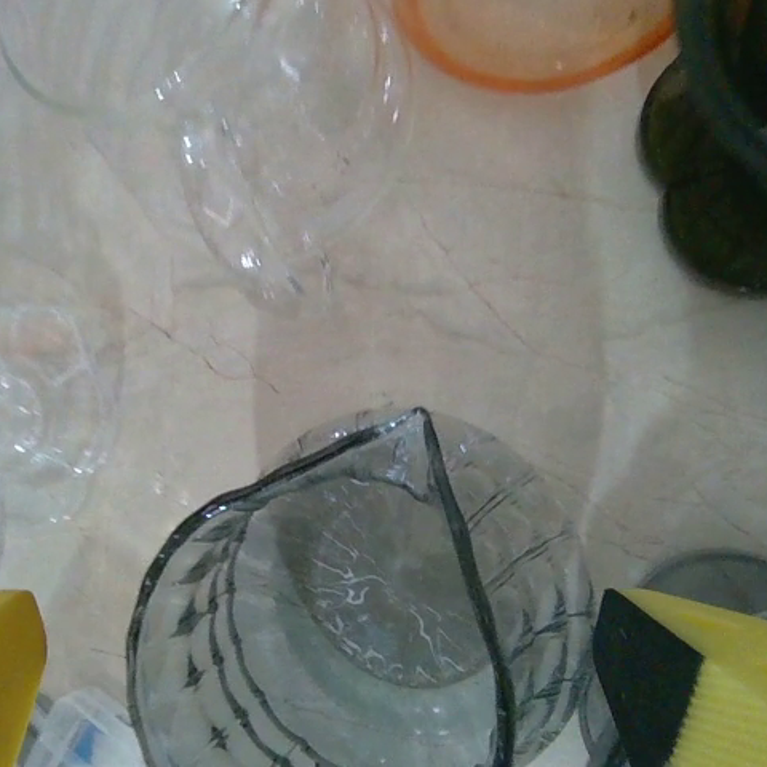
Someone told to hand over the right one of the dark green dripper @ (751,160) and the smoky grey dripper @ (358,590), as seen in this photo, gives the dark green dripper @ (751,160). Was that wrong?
No
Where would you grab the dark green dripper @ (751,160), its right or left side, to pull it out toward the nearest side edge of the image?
Right
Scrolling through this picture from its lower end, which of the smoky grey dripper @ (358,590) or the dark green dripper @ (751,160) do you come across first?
The smoky grey dripper
